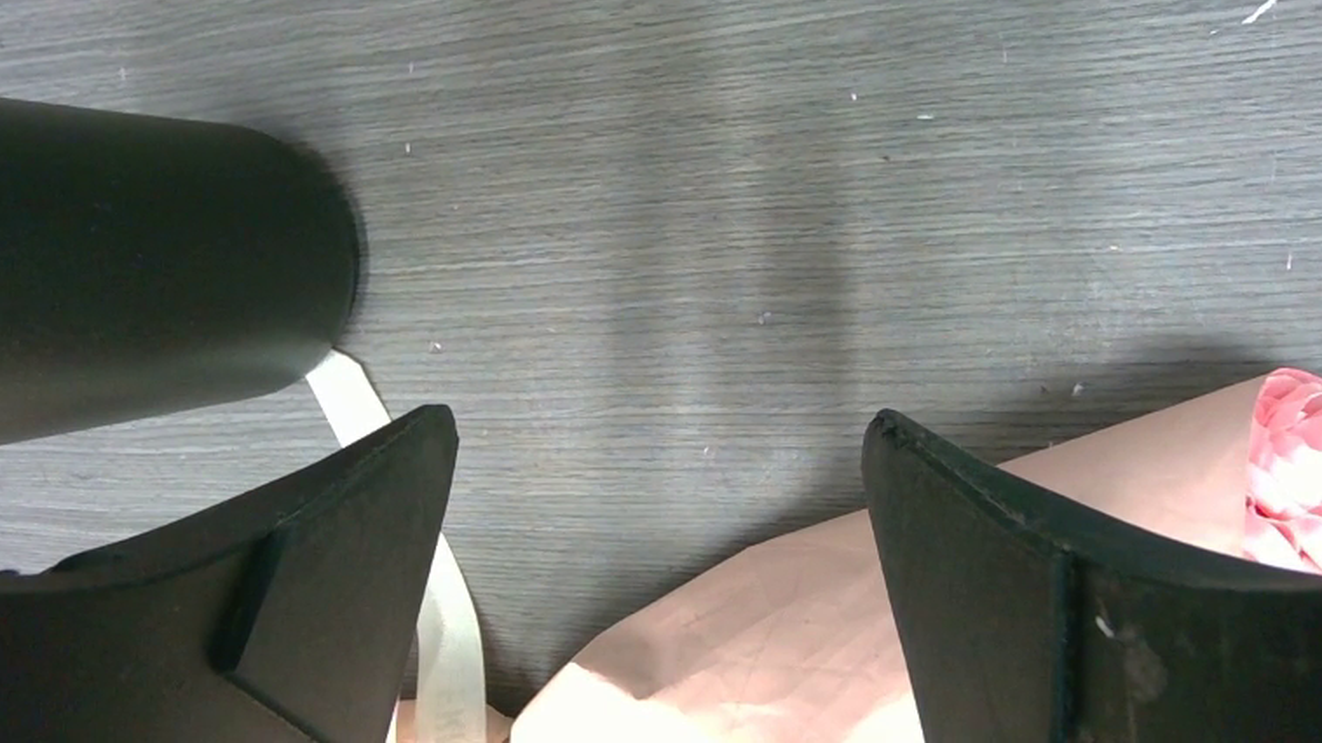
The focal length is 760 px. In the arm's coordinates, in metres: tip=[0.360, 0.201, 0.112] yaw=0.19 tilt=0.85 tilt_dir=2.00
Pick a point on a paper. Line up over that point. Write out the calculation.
Paper: pixel (452, 677)
Going straight down, the gripper lands at: (738, 373)
Error right in the picture: about -0.109 m
Error up in the picture: about -0.117 m
Picture right, in the arm's axes = (cos(yaw), sin(yaw)) = (cos(0.19), sin(0.19)) = (0.982, 0.189)
Picture up, in the arm's axes = (-sin(yaw), cos(yaw)) = (-0.189, 0.982)
Move = error right * picture right + error up * picture up = -0.109 * (0.982, 0.189) + (-0.117) * (-0.189, 0.982) = (-0.085, -0.135) m
Goal = tip + move = (0.360, 0.201) + (-0.085, -0.135) = (0.275, 0.066) m
Length of the move = sqrt((-0.085)^2 + (-0.135)^2) = 0.160 m
Already lined up (within 0.02 m)? 0.160 >= 0.02, so no
